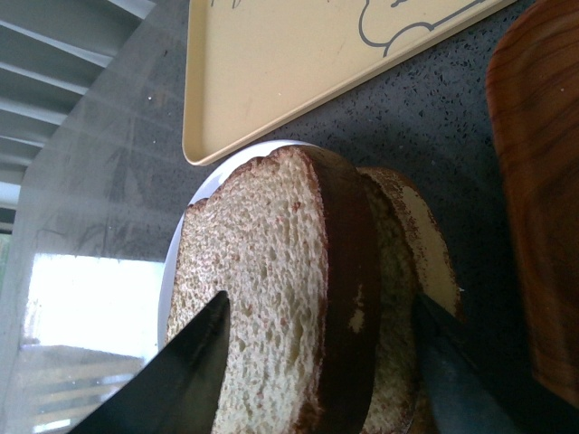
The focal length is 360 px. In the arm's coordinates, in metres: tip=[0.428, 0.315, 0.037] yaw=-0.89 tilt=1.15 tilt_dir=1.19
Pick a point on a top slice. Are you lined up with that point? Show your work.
Top slice: at (262, 289)
Spot straight below the gripper: (318, 302)
Gap right in the picture ≈ -0.022 m
Gap up in the picture ≈ 0.006 m
Picture right, in the arm's axes = (cos(yaw), sin(yaw)) = (cos(-0.89), sin(-0.89)) = (0.629, -0.777)
Picture up, in the arm's axes = (-sin(yaw), cos(yaw)) = (0.777, 0.629)
Move = gap right × picture right + gap up × picture up = -0.022 × (0.629, -0.777) + 0.006 × (0.777, 0.629) = (-0.009, 0.021) m
Goal = tip + move = (0.428, 0.315) + (-0.009, 0.021) = (0.419, 0.336) m
Length of the move = √((-0.009)² + 0.021²) = 0.023 m
Lined up (within 0.02 m)? 0.023 ≥ 0.02, so no
